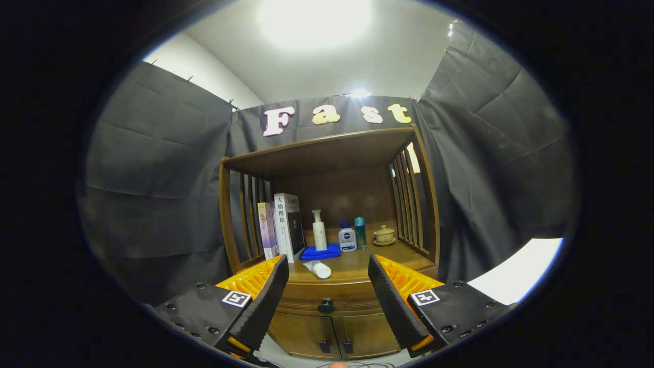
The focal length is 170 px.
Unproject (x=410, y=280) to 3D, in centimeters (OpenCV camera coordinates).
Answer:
(5.5, 7.2, 9.1)

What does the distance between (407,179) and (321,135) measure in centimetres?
119.9

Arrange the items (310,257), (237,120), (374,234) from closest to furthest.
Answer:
(310,257)
(374,234)
(237,120)

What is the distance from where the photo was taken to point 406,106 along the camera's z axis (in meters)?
1.78

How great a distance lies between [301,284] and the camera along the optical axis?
13.12 inches

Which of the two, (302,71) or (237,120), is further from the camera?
(302,71)

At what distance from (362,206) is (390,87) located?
2869 millimetres

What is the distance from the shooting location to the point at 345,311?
0.30 m

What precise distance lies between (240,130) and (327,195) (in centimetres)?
130.3

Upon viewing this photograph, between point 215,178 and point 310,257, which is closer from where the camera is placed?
point 310,257

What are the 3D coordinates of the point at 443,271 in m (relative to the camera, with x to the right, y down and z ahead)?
(0.816, 0.675, 0.873)

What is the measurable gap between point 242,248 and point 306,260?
2.032ft

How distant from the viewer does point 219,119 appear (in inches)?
46.29

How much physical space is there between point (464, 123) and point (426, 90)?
37.35 inches

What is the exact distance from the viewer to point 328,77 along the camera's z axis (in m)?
2.28

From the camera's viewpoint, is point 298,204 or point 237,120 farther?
point 237,120

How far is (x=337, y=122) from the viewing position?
1564 mm

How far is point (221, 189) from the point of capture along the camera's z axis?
0.41 m

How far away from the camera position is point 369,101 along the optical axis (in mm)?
1741

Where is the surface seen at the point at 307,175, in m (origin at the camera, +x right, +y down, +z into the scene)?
(-0.104, -0.076, 0.721)

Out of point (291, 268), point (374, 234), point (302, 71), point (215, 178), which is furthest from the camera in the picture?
point (302, 71)

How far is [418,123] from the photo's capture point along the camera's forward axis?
5.348ft

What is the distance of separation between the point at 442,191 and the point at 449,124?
0.69 m
